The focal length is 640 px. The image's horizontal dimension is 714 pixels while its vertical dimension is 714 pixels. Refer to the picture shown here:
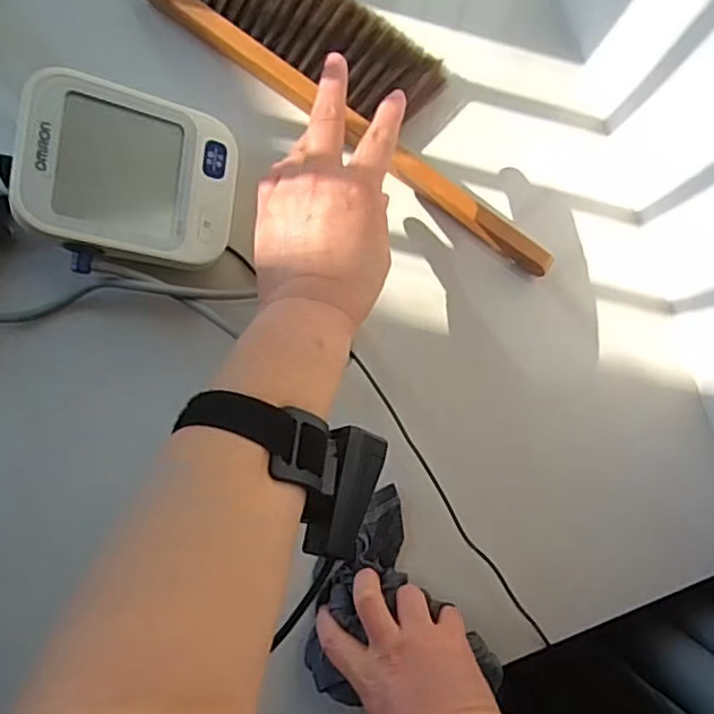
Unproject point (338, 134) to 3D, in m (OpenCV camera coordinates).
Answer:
(-0.009, -0.127, 0.378)

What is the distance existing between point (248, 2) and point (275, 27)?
0.03m

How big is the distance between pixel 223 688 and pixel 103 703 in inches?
1.62

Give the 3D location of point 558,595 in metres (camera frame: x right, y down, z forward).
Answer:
(0.164, 0.194, 0.489)

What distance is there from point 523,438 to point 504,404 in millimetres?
32

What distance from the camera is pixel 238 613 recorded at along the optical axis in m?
0.25

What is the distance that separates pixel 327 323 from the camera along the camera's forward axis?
0.34 metres

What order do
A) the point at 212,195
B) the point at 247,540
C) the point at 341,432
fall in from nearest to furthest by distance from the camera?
the point at 247,540, the point at 341,432, the point at 212,195

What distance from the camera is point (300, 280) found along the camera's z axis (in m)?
0.36

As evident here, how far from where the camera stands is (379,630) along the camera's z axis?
16.40 inches

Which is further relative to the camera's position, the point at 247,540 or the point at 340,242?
the point at 340,242

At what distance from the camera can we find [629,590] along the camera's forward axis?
49.0 cm

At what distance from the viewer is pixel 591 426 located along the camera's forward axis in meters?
0.50

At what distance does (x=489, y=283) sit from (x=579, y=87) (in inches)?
6.71

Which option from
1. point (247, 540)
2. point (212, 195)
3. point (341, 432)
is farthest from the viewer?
point (212, 195)

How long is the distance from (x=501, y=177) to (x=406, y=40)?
0.12 m

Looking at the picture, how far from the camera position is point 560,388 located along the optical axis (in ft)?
1.64

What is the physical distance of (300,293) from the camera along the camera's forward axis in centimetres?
35.6

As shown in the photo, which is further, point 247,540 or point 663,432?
point 663,432

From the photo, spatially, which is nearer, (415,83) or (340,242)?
(340,242)

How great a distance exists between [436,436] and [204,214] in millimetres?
234

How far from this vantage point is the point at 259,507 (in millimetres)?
270

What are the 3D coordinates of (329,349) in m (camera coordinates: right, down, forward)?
(-0.013, -0.003, 0.334)
